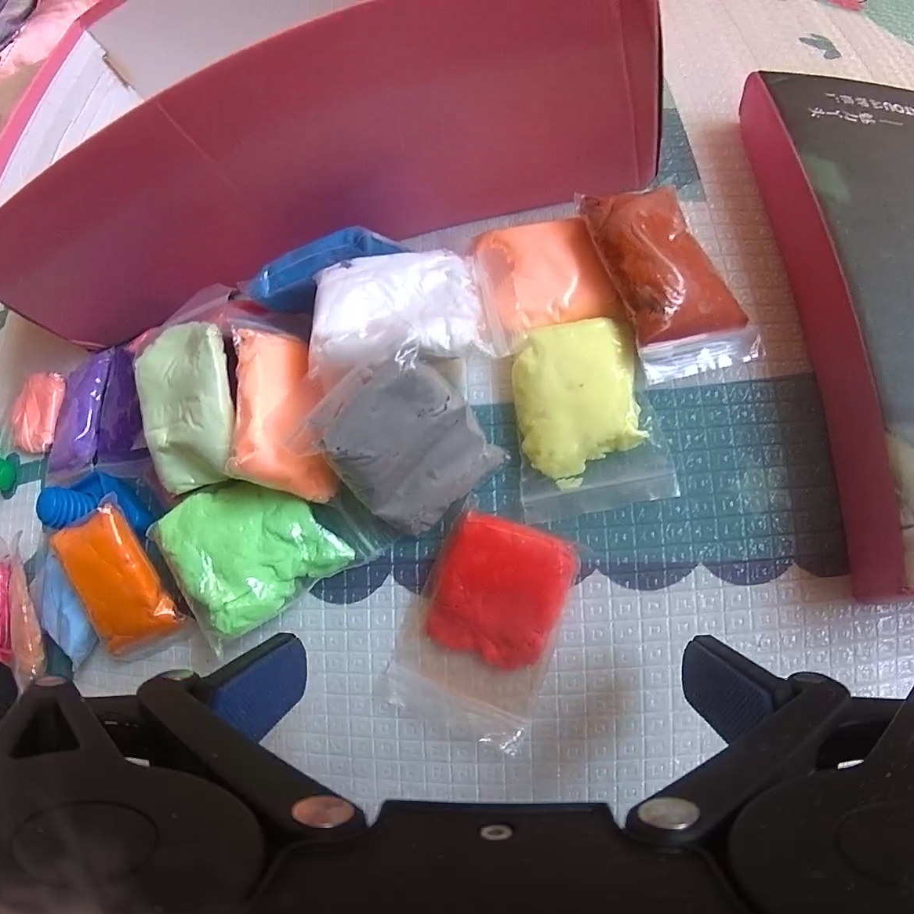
The width across the yellow bag at 573,397 works out to 42 mm.
At full length, the yellow bag at 573,397 measures close to 61 mm.
The red clay bag at 498,589 lies at a distance from the grey bag at 404,436 of about 53 mm.
